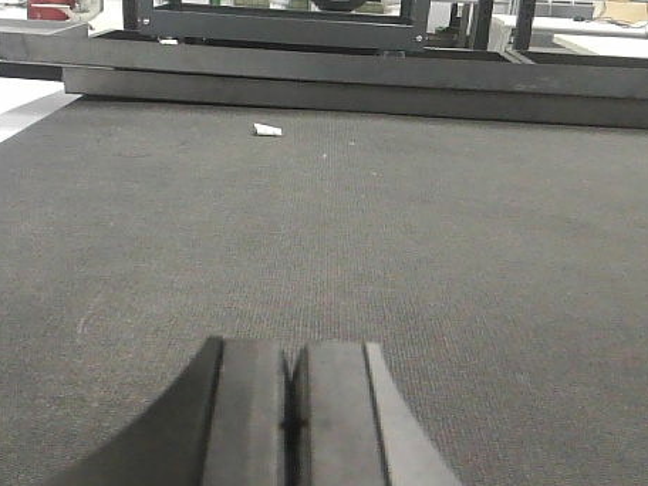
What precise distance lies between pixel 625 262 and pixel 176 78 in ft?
2.105

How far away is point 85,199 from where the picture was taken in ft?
1.987

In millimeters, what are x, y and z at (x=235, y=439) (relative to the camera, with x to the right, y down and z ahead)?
(-11, 24, 86)

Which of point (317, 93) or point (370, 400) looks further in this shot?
point (317, 93)

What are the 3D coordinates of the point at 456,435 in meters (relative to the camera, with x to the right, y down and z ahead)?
(0.063, 0.092, 0.340)

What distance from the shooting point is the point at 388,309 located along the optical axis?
45.4cm

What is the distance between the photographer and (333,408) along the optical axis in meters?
0.096

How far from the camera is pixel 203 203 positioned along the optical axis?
61.1 cm

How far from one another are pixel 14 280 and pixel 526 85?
738 mm

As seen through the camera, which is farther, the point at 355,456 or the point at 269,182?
the point at 269,182

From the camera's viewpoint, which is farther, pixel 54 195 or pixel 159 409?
pixel 54 195

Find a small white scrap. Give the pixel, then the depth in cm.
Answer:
[267,128], 84.9 cm

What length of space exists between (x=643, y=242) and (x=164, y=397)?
57.8cm

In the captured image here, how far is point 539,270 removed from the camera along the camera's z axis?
530 millimetres

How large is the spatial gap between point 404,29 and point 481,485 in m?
1.444

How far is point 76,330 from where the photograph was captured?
1.311 feet

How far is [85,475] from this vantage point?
0.250 feet

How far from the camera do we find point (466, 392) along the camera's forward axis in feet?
1.226
